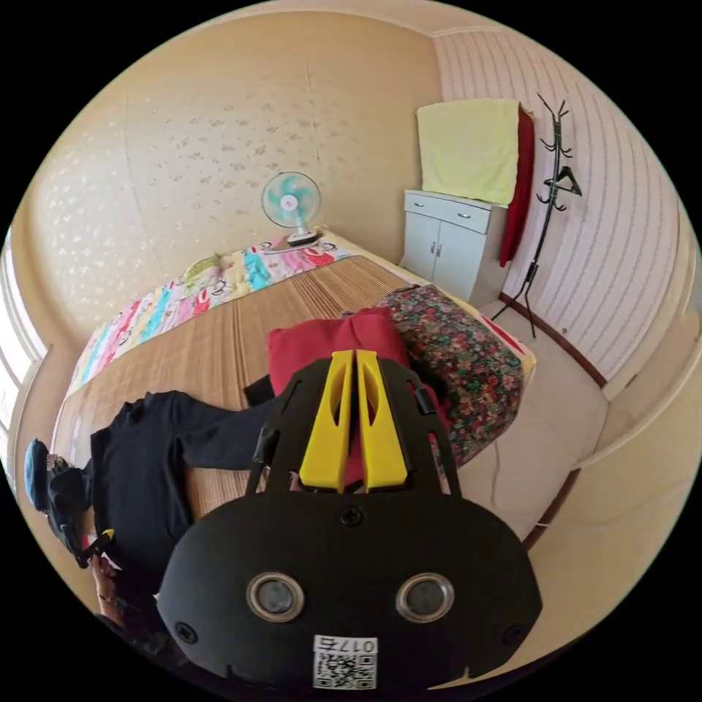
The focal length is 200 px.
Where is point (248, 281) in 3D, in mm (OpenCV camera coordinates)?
(-567, -429, 1012)

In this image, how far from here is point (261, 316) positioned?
0.767 m

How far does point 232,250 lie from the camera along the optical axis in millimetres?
1389

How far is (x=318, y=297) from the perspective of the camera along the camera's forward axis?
80.8 cm

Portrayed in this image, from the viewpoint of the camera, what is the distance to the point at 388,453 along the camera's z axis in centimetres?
6.6

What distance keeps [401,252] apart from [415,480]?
7.927 ft

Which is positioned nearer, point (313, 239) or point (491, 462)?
point (491, 462)

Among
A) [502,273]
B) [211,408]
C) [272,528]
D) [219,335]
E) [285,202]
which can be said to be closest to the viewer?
[272,528]

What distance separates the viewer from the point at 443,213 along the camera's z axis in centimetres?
135.3

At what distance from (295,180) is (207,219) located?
0.764m

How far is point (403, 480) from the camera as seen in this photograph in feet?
0.190

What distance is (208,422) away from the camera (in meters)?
0.443

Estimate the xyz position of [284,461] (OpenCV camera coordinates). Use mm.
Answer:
(-22, 35, 63)

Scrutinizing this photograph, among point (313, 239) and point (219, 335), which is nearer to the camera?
point (219, 335)

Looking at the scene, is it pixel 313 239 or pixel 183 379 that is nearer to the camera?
pixel 183 379

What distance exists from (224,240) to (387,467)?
1891mm

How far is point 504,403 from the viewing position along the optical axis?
41.9 cm

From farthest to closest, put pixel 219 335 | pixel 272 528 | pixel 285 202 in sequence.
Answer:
pixel 285 202 → pixel 219 335 → pixel 272 528

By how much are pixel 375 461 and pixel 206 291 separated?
1377 millimetres

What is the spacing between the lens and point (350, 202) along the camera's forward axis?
1.504 m

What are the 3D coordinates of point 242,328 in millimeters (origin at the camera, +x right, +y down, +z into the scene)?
(-419, -118, 728)

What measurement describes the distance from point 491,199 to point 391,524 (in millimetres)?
1921

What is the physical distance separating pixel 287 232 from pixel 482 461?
2.158 metres
